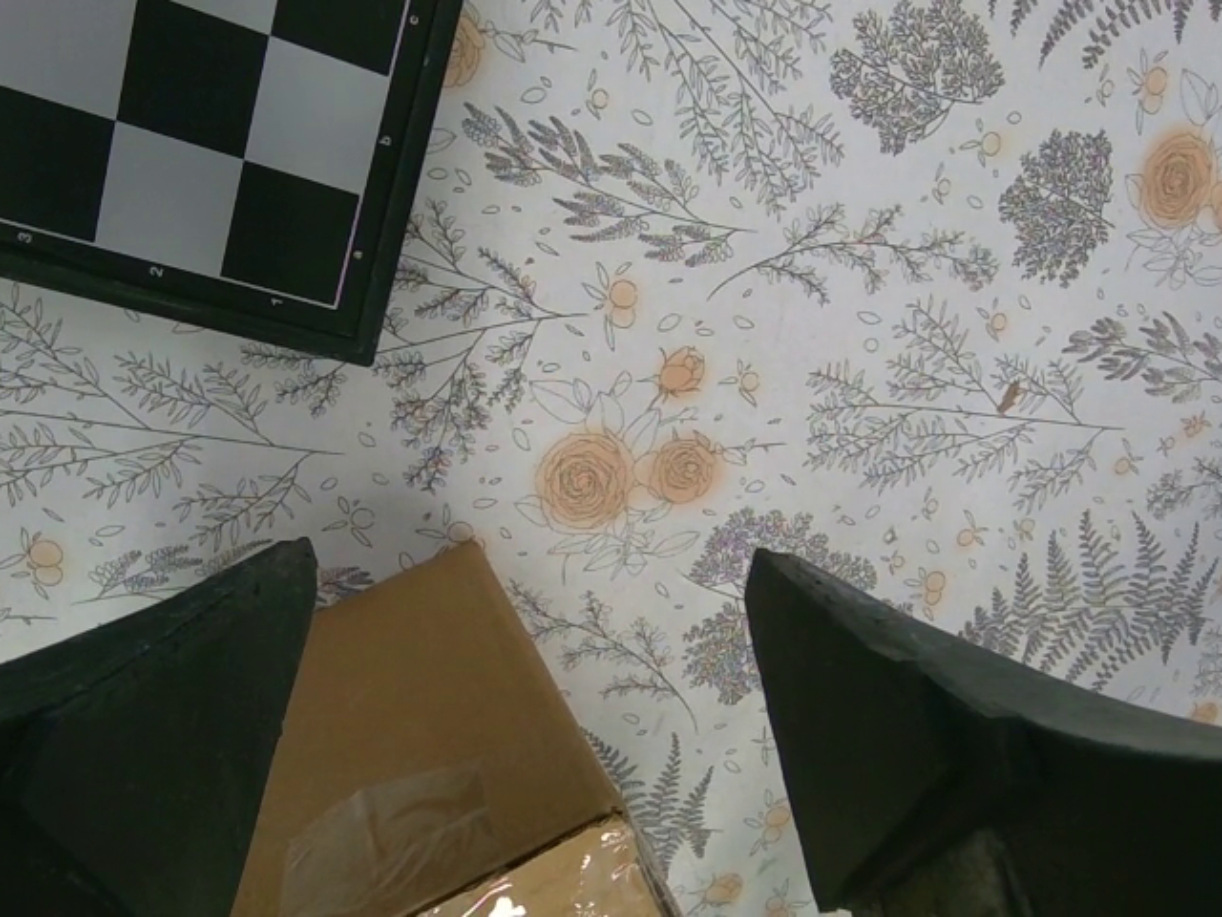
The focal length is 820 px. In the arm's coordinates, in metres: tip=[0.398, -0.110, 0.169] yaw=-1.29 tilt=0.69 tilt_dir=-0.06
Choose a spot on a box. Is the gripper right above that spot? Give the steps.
Box: pixel (440, 797)
Going straight down, the gripper lands at: (415, 421)
Error right in the image ≈ -0.013 m (measured parallel to the ground, though from here the point appears right of the landing spot)
Error up in the image ≈ -0.062 m
Image right, in the arm's axes = (cos(yaw), sin(yaw)) = (cos(-1.29), sin(-1.29)) = (0.277, -0.961)
Image up, in the arm's axes = (-sin(yaw), cos(yaw)) = (0.961, 0.277)
Move = error right × image right + error up × image up = -0.013 × (0.277, -0.961) + (-0.062) × (0.961, 0.277) = (-0.063, -0.005) m
Goal = tip + move = (0.398, -0.110) + (-0.063, -0.005) = (0.335, -0.115) m
Distance to move = √((-0.063)² + (-0.005)²) = 0.063 m
Lined up (within 0.02 m)? 0.063 ≥ 0.02, so no
